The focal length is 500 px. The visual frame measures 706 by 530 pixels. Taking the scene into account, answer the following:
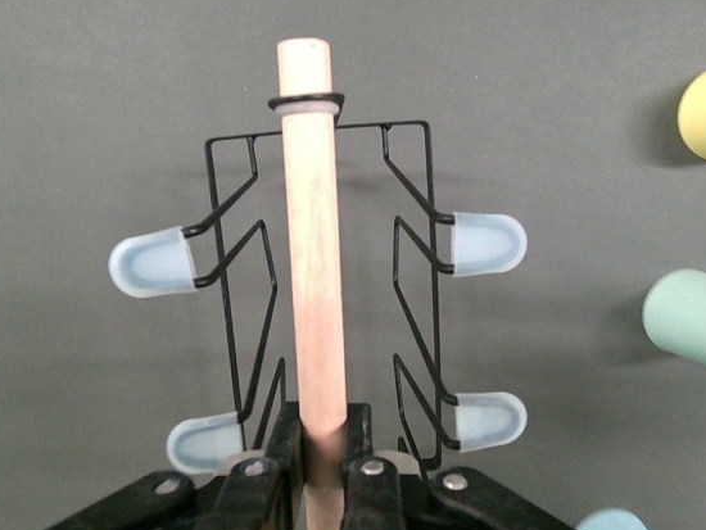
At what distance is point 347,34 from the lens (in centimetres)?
37.4

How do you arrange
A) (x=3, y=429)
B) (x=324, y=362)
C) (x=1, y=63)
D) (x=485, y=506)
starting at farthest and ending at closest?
1. (x=3, y=429)
2. (x=1, y=63)
3. (x=324, y=362)
4. (x=485, y=506)

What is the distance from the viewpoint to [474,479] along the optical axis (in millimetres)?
111

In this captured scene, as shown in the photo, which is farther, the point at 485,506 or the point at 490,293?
the point at 490,293

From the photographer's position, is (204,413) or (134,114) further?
(204,413)

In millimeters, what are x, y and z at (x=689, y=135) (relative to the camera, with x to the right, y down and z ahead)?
(265, -102, 386)

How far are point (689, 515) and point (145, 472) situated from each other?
49.0cm

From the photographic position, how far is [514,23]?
380 mm

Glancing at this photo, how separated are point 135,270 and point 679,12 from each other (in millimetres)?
446

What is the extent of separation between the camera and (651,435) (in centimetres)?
43.8

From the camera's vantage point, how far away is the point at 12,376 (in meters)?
0.400

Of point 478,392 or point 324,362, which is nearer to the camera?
point 324,362

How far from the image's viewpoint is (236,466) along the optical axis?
121 mm

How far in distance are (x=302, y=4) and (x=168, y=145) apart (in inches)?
5.75

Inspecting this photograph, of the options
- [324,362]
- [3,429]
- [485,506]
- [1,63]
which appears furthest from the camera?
[3,429]

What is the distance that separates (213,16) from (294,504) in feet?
1.156

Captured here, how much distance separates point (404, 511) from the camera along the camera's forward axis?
105 mm

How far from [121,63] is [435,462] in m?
0.402

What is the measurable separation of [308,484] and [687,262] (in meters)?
0.406

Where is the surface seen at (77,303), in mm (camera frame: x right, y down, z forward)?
(-219, 31, 395)

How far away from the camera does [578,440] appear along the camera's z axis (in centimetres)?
43.5

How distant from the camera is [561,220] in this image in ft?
1.330

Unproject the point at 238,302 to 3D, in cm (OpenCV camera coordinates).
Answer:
(-9.3, 3.0, 40.2)
